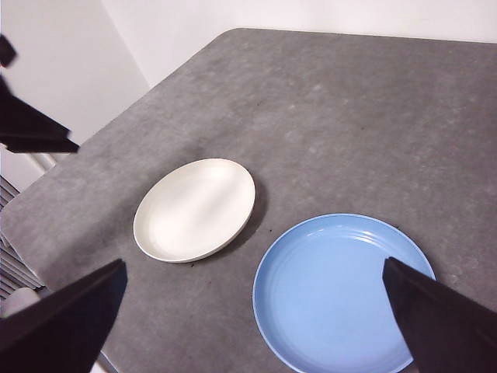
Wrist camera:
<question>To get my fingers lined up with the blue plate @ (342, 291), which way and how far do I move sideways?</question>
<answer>Right: 101 millimeters.</answer>
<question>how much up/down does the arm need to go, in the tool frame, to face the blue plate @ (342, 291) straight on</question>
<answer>Down: 190 millimeters.</answer>
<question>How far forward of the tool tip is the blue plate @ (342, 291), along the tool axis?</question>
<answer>230 millimeters.</answer>
